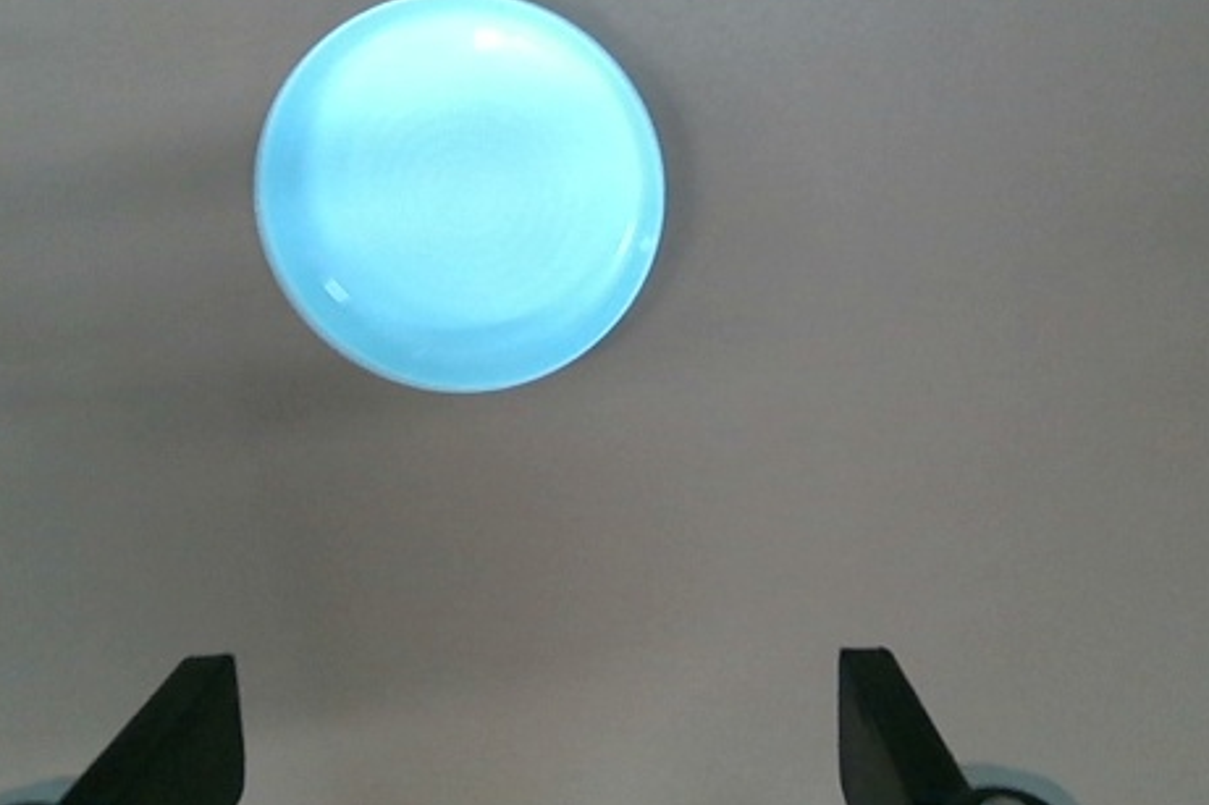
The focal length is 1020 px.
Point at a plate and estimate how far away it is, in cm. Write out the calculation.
Position in the image: (457, 153)
Opposite edges: (255, 191), (662, 191)
Apparent size = 662 - 255 = 407 px
Real size ~ 18.7 cm
Depth = focal length * real size / apparent size = 1020 * 18.7 / 407 = 46.9 cm
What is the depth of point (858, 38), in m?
0.469
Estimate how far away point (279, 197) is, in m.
0.472
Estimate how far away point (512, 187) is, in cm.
48.1
